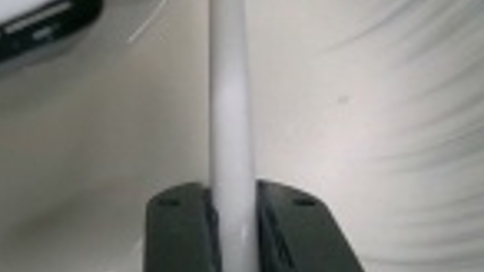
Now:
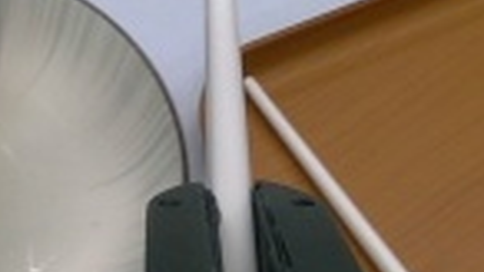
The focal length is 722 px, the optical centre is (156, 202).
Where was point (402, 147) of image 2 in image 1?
out of view
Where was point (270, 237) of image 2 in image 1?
on the gripper
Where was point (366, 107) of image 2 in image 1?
out of view
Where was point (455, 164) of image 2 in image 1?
out of view
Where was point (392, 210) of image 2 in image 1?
out of view
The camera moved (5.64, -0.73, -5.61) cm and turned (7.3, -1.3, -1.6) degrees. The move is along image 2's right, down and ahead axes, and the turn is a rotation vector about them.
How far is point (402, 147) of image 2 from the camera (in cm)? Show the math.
In image 1: out of view, so can't triangulate
Estimated depth ≈ 21.7 cm
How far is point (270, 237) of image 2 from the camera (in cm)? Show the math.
In image 1: it moves with the camera, so can't triangulate
Estimated depth ≈ 9.2 cm
